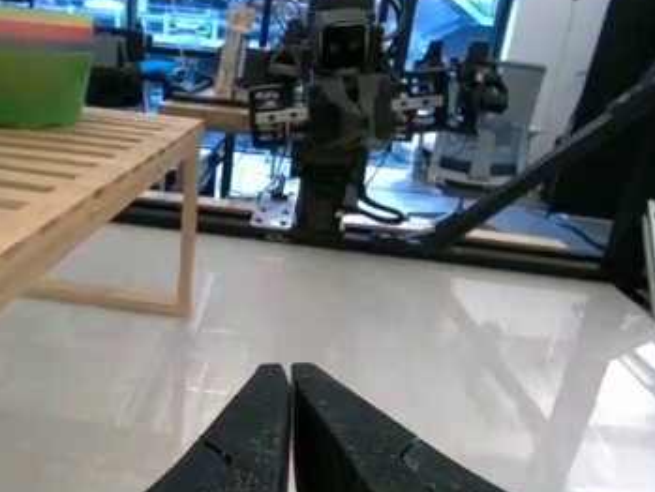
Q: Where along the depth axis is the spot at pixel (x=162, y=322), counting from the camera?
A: 54.1 centimetres
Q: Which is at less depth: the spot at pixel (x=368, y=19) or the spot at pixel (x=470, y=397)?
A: The spot at pixel (x=470, y=397)
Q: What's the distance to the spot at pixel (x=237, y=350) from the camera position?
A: 51.6 centimetres
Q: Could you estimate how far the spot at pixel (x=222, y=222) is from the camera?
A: 81.3 centimetres
